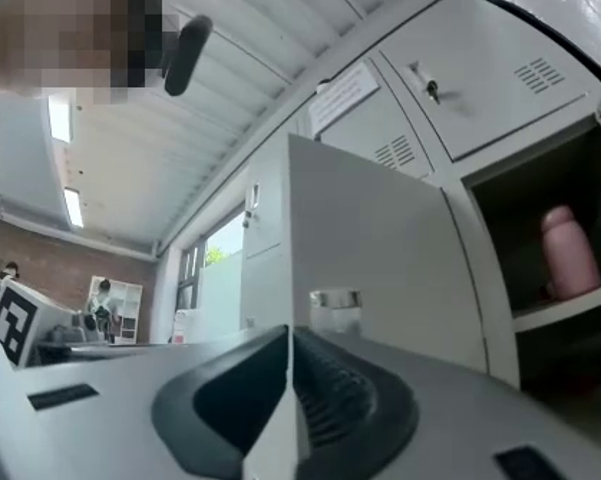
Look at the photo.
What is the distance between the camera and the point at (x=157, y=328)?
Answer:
About 128.0 inches.
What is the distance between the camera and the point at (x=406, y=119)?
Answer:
About 14.0 inches.
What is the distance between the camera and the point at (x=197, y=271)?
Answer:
About 123.8 inches.
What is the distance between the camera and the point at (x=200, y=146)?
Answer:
About 78.7 inches.
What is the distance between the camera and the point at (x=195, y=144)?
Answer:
About 76.9 inches.
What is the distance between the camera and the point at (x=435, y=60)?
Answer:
About 12.4 inches.
